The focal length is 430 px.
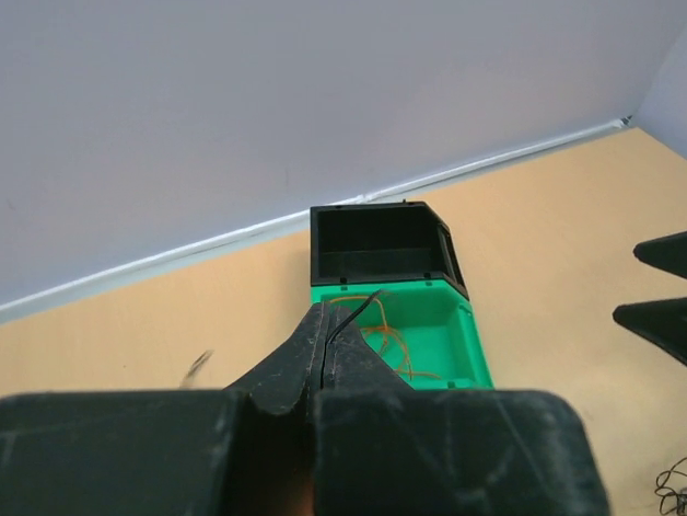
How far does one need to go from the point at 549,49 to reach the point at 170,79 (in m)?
0.500

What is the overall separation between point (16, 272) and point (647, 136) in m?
0.977

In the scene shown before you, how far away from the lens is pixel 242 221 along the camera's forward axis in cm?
59.3

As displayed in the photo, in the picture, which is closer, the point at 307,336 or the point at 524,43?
the point at 307,336

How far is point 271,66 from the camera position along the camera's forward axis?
0.455 metres

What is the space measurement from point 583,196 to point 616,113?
246 mm

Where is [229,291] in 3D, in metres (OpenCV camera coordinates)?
(-0.141, 0.042, 0.531)

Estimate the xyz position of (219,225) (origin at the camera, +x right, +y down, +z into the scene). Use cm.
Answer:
(-16.8, -4.4, 58.1)

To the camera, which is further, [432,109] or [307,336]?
[432,109]

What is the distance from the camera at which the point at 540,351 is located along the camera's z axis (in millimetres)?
477

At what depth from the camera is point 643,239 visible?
585 millimetres

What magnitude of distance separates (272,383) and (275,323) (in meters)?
0.429

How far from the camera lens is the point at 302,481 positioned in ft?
0.206

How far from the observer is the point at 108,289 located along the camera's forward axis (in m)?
0.540

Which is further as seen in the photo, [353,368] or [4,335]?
[4,335]

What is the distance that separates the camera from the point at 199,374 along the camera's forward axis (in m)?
0.461

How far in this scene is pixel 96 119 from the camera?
42.3 cm

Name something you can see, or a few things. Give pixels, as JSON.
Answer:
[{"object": "dark wire", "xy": [360, 308]}]
